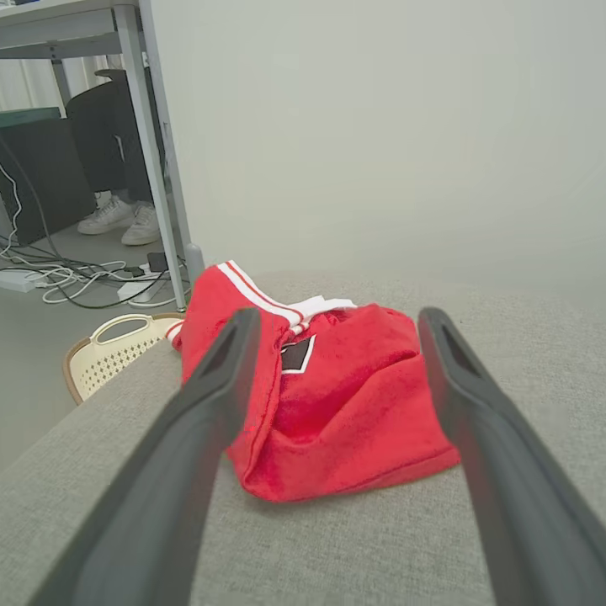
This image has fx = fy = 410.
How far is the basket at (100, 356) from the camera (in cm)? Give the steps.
Actual size: about 19.7 cm
Opposite edges: (66, 382), (156, 315)
Size in the image = sqrt((156 - 66)^2 + (382 - 315)^2) = 112 px
Depth = focal length * actual size / size in the image = 410 * 19.7 / 112 = 72.1 cm
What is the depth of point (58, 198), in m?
1.701
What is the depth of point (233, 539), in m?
0.208
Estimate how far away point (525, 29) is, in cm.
57.7
